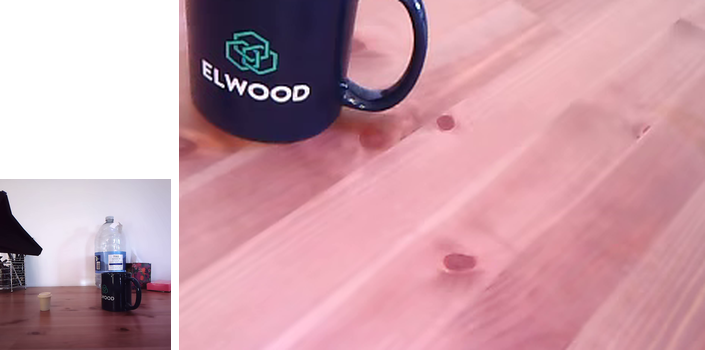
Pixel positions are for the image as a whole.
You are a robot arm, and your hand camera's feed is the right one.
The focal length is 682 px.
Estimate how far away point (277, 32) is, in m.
0.31
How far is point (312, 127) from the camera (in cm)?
36.2
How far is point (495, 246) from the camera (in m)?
0.35
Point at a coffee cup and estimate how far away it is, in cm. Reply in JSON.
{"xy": [276, 15], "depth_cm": 30.1}
